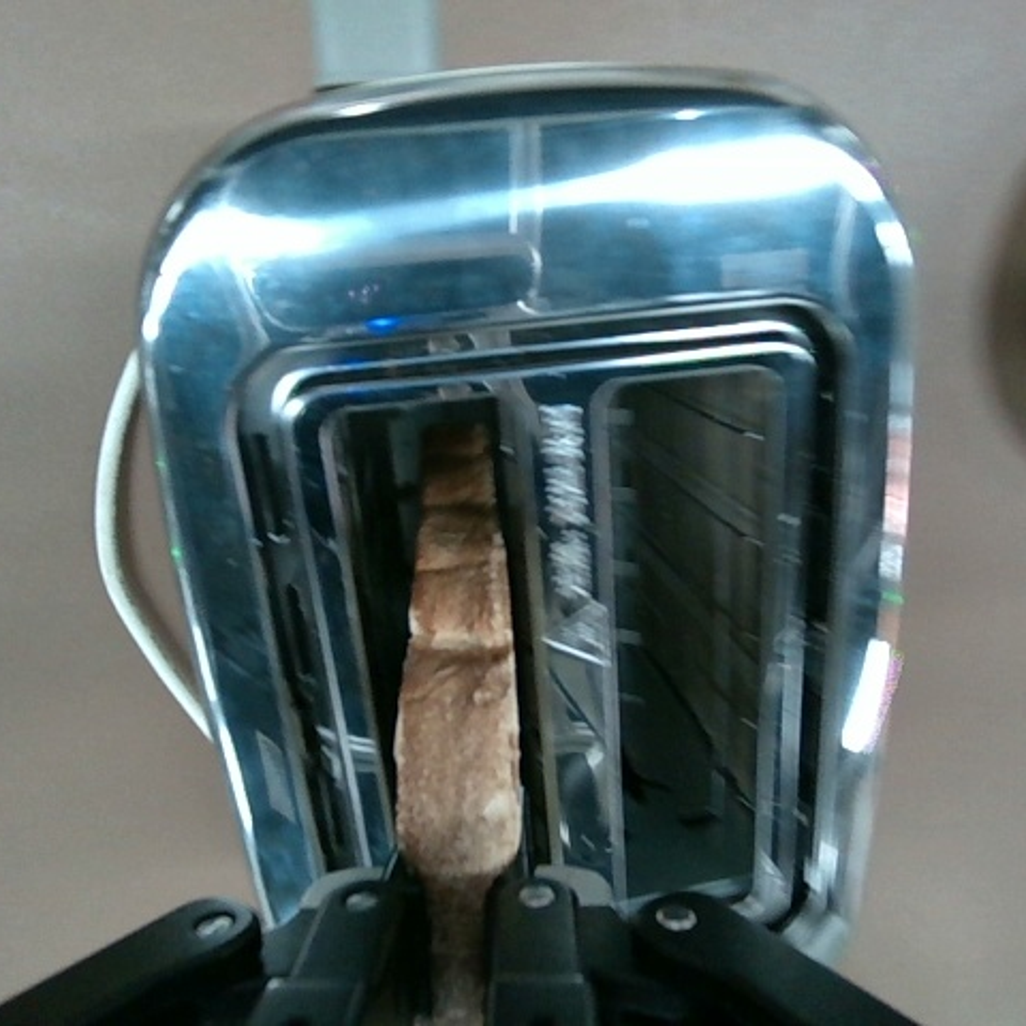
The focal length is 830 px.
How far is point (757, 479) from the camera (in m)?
0.18
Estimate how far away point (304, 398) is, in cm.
15.1
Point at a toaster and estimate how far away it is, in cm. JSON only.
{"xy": [638, 272], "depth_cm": 15.2}
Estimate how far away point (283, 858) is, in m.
0.18
